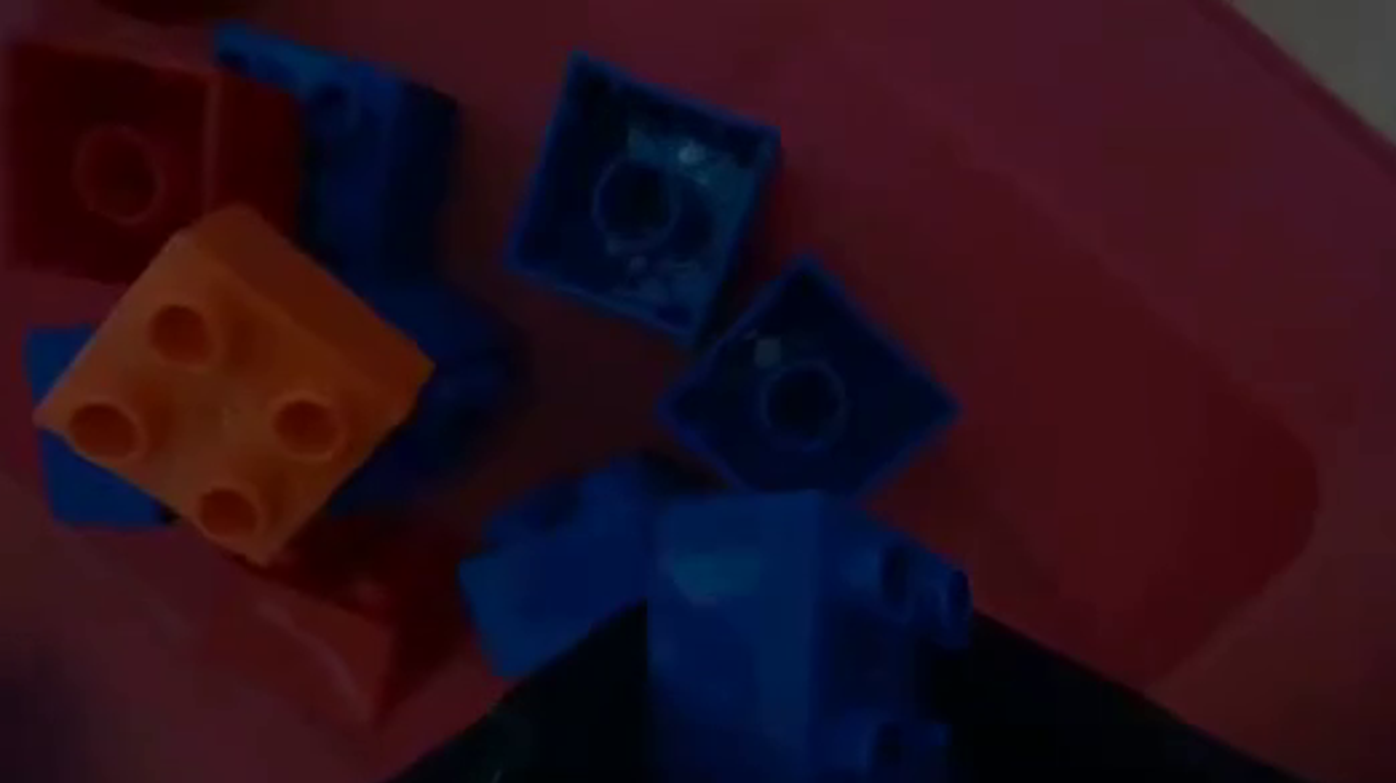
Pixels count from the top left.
To grasp the small blue brick located at (653,161), the gripper must open about 0.03 m.
Between the small blue brick located at (653,161) and the small orange block located at (239,386), the lens is nearest to the small orange block.
As the crow flies, the small blue brick located at (653,161) to the small orange block located at (239,386) is 0.06 m.
